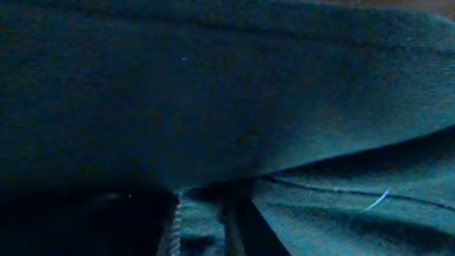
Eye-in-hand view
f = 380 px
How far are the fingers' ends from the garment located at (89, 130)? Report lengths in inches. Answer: 1.3
